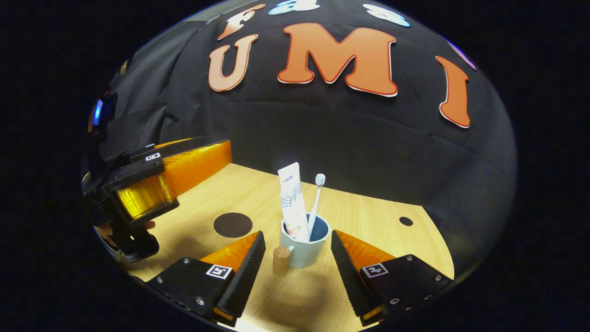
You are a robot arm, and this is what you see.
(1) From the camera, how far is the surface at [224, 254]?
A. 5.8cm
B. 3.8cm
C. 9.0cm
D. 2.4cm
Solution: C
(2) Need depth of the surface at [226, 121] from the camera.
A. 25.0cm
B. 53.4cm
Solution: B
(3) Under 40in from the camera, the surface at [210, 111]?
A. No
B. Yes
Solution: B
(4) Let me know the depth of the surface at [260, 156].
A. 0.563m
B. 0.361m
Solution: A
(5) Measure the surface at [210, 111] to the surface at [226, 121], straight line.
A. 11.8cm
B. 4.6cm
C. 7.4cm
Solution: A
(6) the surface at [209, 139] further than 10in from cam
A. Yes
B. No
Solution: A
